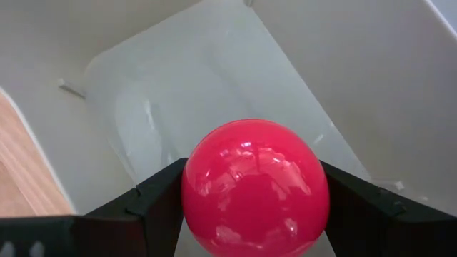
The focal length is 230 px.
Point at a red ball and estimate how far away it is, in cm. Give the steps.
Pixel: (255, 200)
Opposite edges: (182, 188), (327, 188)
Apparent size = 327 - 182 = 145 px
Physical size: about 4.9 cm
Distance = focal length * physical size / apparent size = 230 * 4.9 / 145 = 7.8 cm
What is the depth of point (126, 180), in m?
0.127
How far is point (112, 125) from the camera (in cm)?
13.5
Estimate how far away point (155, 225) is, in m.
0.068
